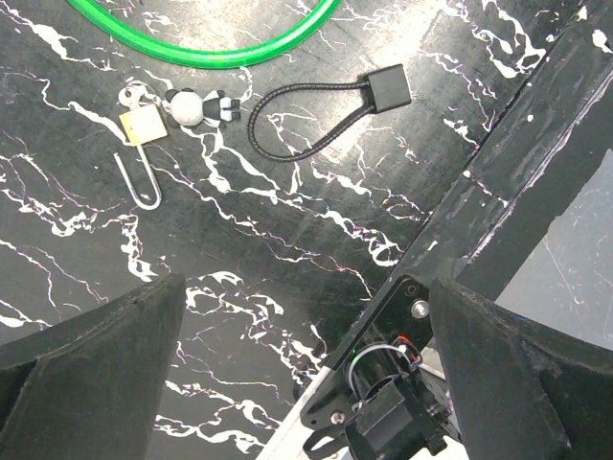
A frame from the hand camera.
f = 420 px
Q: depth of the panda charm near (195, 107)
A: 32 cm
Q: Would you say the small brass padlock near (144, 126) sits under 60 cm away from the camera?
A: yes
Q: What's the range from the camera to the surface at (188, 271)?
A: 38 cm
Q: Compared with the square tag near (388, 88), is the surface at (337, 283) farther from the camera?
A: yes
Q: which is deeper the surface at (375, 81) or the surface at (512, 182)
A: the surface at (512, 182)
